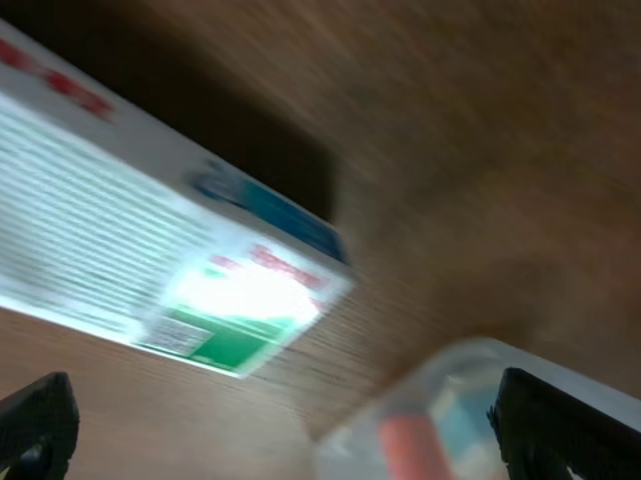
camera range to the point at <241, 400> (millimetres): 183
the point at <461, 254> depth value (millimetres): 150
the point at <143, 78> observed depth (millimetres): 94
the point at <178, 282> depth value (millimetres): 98
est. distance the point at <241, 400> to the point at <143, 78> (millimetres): 138
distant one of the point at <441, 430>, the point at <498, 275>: point at <441, 430>
